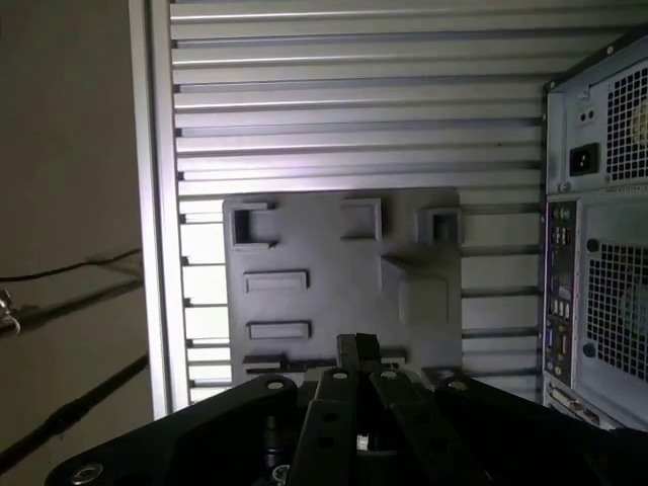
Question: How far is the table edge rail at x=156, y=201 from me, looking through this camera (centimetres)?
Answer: about 37.2 centimetres

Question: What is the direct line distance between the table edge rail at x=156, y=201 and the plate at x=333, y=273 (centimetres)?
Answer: about 17.8 centimetres

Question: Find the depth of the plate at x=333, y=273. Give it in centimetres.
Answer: about 36.7 centimetres

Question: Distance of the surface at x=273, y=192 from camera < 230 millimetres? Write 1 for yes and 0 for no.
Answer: 0

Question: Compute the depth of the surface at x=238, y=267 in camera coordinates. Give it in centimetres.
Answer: about 36.5 centimetres

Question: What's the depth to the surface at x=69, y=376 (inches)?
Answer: about 46.5 inches

